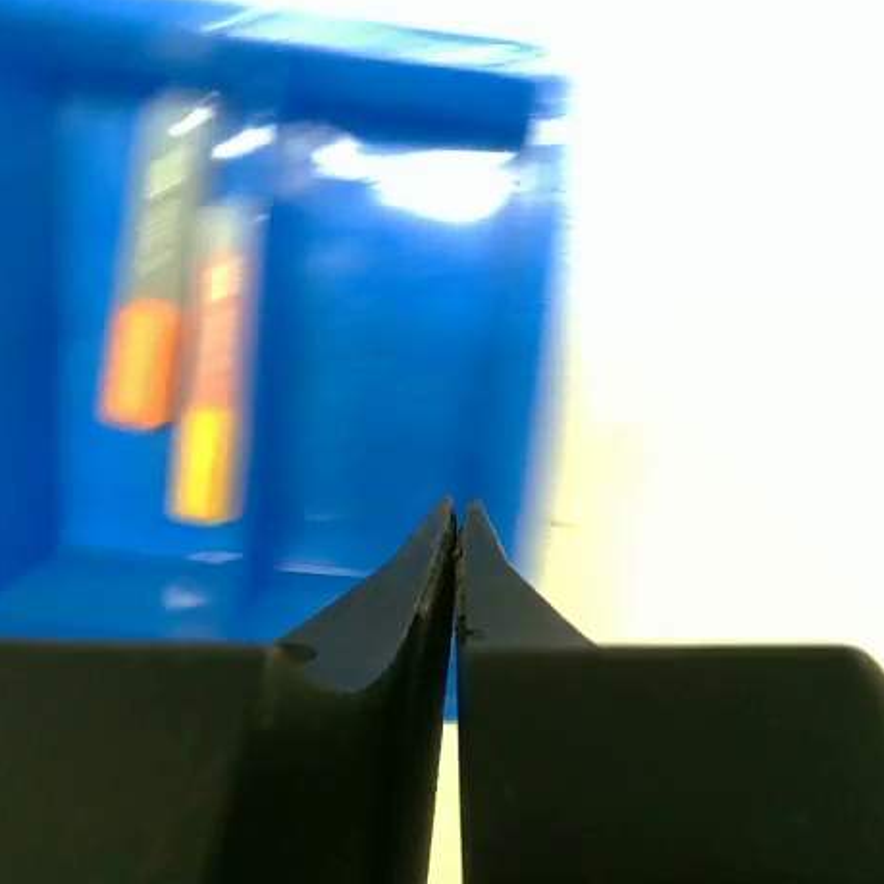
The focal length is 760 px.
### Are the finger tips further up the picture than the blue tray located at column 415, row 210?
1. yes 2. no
2. no

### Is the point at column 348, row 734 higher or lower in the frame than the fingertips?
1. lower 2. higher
1. lower

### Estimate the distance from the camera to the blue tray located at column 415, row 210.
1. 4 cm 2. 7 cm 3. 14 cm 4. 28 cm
4. 28 cm

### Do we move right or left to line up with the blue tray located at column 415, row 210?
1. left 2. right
1. left

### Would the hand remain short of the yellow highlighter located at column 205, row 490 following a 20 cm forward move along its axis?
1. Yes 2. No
2. No

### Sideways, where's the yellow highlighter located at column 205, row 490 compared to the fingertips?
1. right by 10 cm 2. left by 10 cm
2. left by 10 cm

